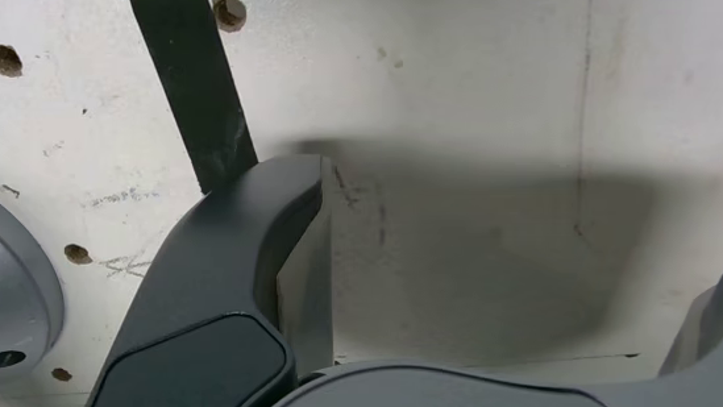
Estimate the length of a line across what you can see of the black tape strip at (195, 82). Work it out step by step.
Actual size ≈ 1.9 cm
Endpoints: (165, 92), (231, 72)
Size in the image = √((231 - 165)² + (92 - 72)²) = 69 px
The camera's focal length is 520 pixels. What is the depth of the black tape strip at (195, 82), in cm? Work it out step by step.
Distance from the camera = focal length · actual size / size in the image = 520 · 1.9 / 69 = 14.3 cm
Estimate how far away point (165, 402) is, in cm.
6.5
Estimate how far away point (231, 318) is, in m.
0.075
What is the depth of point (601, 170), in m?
0.144
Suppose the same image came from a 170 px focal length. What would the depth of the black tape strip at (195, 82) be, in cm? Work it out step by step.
Distance from the camera = focal length · actual size / size in the image = 170 · 1.9 / 69 = 4.7 cm
